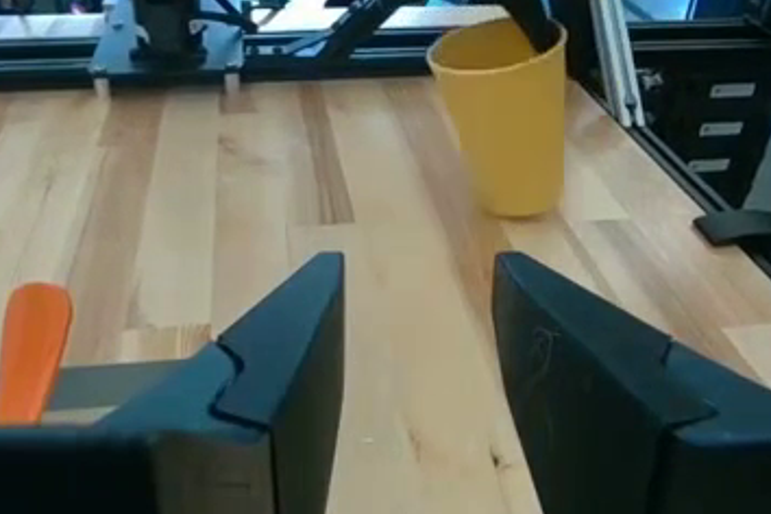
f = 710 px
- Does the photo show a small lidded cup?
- No.
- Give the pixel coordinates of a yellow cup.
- (506, 114)
